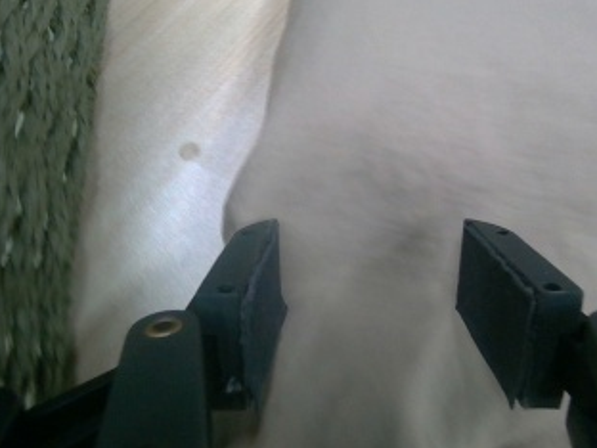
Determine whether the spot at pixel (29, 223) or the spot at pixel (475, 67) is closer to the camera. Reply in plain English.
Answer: Measured from the camera, the closer of the spot at pixel (29, 223) and the spot at pixel (475, 67) is the spot at pixel (29, 223).
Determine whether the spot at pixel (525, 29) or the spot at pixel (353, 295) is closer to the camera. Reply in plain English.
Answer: Measured from the camera, the closer of the spot at pixel (525, 29) and the spot at pixel (353, 295) is the spot at pixel (353, 295).
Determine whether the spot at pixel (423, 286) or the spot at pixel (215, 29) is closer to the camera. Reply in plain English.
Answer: Measured from the camera, the closer of the spot at pixel (423, 286) and the spot at pixel (215, 29) is the spot at pixel (423, 286).
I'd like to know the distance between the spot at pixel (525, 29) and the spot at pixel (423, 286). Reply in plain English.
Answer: Going straight from the spot at pixel (525, 29) to the spot at pixel (423, 286) covers 128 millimeters.
